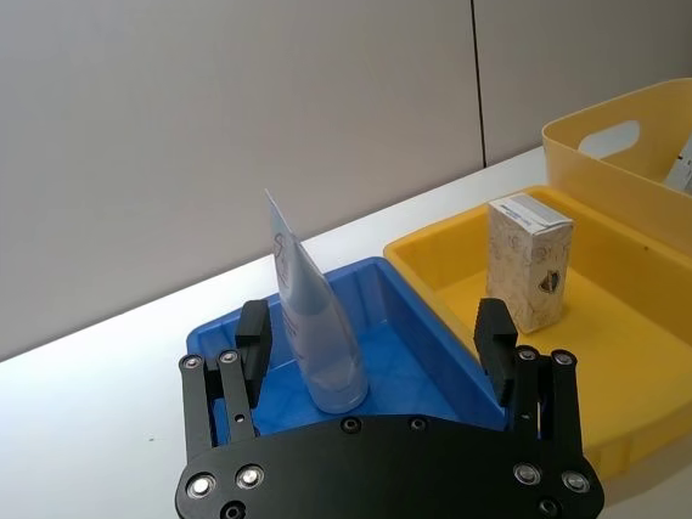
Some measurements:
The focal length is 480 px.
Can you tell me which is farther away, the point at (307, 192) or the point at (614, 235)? the point at (307, 192)
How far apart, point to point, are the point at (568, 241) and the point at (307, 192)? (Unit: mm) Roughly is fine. 306 millimeters
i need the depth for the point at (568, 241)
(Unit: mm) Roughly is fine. 338 millimeters
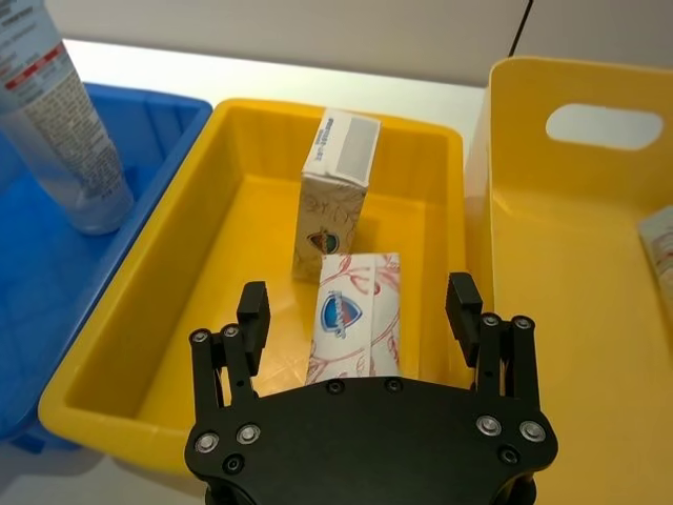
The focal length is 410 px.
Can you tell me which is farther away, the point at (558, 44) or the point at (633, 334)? the point at (558, 44)
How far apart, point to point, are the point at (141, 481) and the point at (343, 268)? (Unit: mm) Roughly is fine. 160 millimeters
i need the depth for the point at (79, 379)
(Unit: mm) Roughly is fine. 172 millimeters
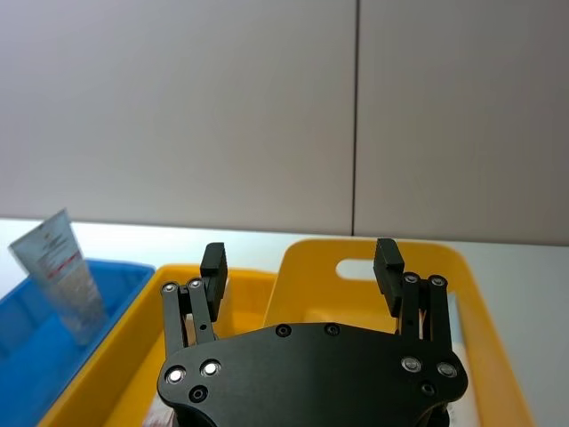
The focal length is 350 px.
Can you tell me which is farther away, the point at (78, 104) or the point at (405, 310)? the point at (78, 104)
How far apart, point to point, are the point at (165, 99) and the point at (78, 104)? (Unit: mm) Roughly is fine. 156 millimeters
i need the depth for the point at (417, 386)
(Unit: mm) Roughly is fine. 99 millimeters
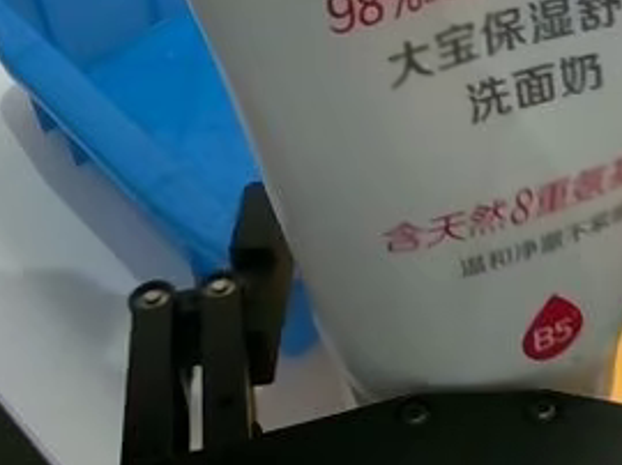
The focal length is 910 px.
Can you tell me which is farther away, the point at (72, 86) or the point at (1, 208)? the point at (1, 208)
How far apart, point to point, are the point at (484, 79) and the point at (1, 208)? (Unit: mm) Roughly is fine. 297 millimeters
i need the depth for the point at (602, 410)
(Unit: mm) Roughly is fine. 119 millimeters
